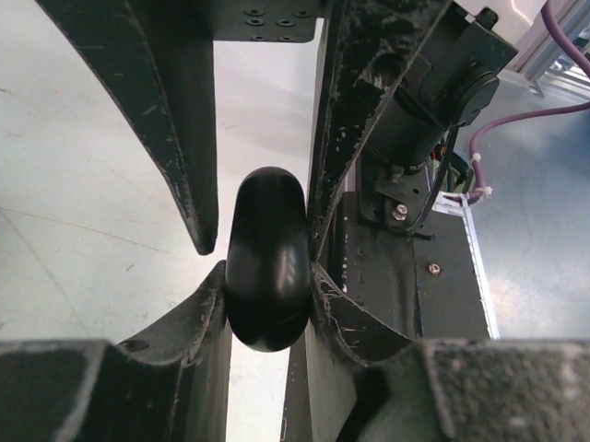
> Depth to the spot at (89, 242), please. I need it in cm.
About 25.8 centimetres.
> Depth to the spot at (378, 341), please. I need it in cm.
About 7.7 centimetres.
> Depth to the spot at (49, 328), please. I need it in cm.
About 22.0 centimetres.
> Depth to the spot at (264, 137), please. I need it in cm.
About 37.1 centimetres.
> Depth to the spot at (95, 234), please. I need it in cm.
About 26.2 centimetres.
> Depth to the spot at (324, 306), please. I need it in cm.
About 10.1 centimetres.
